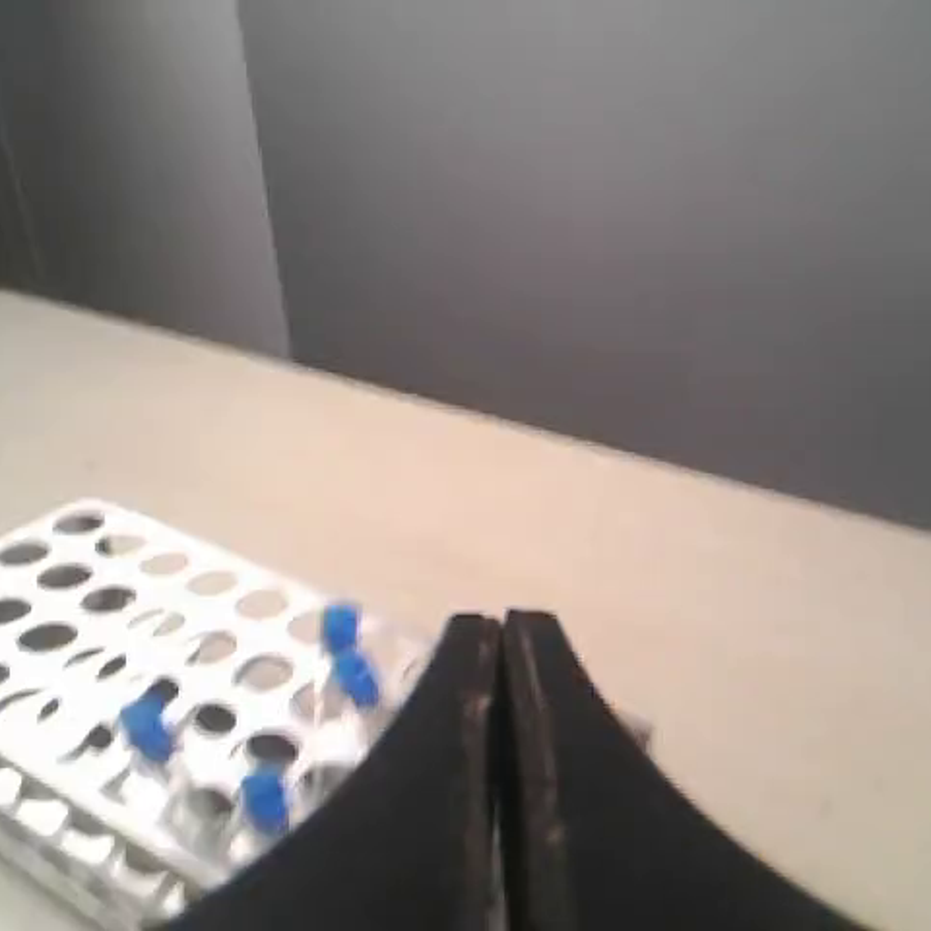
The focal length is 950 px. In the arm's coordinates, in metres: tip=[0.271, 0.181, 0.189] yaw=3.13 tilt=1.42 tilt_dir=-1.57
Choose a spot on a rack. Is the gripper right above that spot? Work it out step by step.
Rack: pixel (6, 584)
Spot straight below the gripper: below the image
Error right in the image ≈ -0.195 m
Error up in the image ≈ 0.206 m
Image right, in the arm's axes = (cos(yaw), sin(yaw)) = (cos(3.13), sin(3.13)) = (-1.000, 0.012)
Image up, in the arm's axes = (-sin(yaw), cos(yaw)) = (-0.012, -1.000)
Move = error right * image right + error up * image up = -0.195 * (-1.000, 0.012) + 0.206 * (-0.012, -1.000) = (0.193, -0.208) m
Target = tip + move = (0.271, 0.181) + (0.193, -0.208) = (0.464, -0.027) m
Length of the move = sqrt(0.193^2 + (-0.208)^2) = 0.284 m
Lined up (within 0.02 m)? 0.284 >= 0.02, so no
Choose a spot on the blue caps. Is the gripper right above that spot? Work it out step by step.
Blue caps: pixel (340, 625)
Spot straight below the gripper: below the image
Error right in the image ≈ -0.051 m
Error up in the image ≈ 0.128 m
Image right, in the arm's axes = (cos(yaw), sin(yaw)) = (cos(3.13), sin(3.13)) = (-1.000, 0.012)
Image up, in the arm's axes = (-sin(yaw), cos(yaw)) = (-0.012, -1.000)
Move = error right * image right + error up * image up = -0.051 * (-1.000, 0.012) + 0.128 * (-0.012, -1.000) = (0.049, -0.129) m
Target = tip + move = (0.271, 0.181) + (0.049, -0.129) = (0.320, 0.052) m
Length of the move = sqrt(0.049^2 + (-0.129)^2) = 0.138 m
Lined up (within 0.02 m)? 0.138 >= 0.02, so no
